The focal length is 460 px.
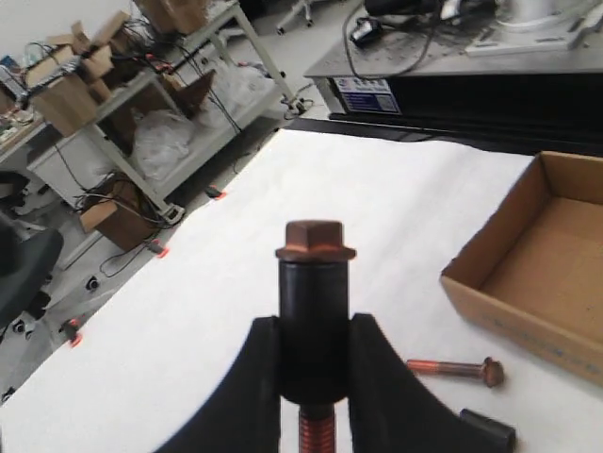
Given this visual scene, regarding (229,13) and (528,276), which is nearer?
(528,276)

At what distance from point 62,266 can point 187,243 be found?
8.234 feet

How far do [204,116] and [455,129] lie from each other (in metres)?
2.227

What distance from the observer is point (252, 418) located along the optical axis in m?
0.075

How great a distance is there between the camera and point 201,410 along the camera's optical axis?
7.7 centimetres

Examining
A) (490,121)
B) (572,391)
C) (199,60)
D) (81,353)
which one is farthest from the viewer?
(199,60)

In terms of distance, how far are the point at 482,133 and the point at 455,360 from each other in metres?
0.299

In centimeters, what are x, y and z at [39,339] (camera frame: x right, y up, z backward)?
(-129.7, -64.1, -226.5)

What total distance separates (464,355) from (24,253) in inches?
83.77

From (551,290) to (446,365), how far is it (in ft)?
0.302

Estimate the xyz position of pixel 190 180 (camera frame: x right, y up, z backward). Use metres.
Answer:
(-0.682, 0.150, -2.721)

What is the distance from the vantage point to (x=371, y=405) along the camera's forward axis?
0.077 m

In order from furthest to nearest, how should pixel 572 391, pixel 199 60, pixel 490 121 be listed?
pixel 199 60, pixel 490 121, pixel 572 391

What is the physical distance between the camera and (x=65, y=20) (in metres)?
3.145

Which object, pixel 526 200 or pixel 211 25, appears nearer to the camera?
pixel 526 200

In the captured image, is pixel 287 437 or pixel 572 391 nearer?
pixel 572 391

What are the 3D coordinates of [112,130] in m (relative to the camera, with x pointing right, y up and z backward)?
(-1.027, 0.399, -2.465)

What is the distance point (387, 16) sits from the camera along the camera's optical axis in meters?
0.733

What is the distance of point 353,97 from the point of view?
0.743m

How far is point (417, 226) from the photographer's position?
0.441 metres

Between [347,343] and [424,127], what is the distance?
1.813 ft

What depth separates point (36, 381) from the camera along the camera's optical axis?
641 millimetres

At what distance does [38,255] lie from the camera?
6.295 ft
